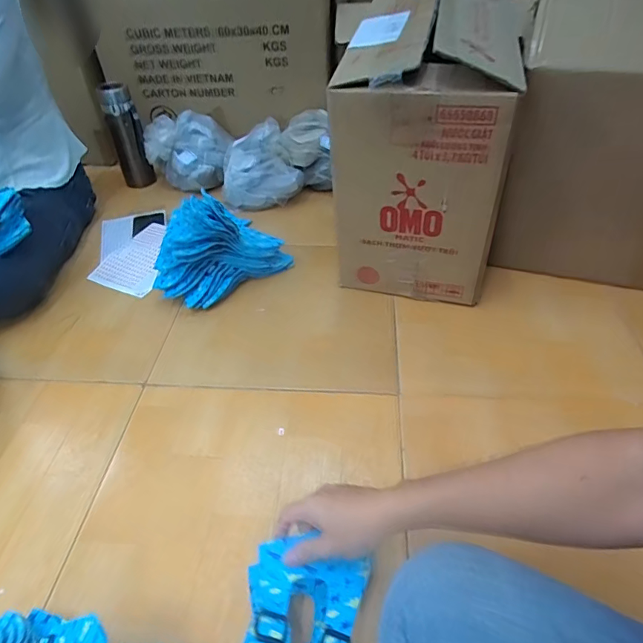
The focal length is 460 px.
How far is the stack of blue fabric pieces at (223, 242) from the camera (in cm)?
85.6
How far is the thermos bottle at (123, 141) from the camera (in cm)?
116.6
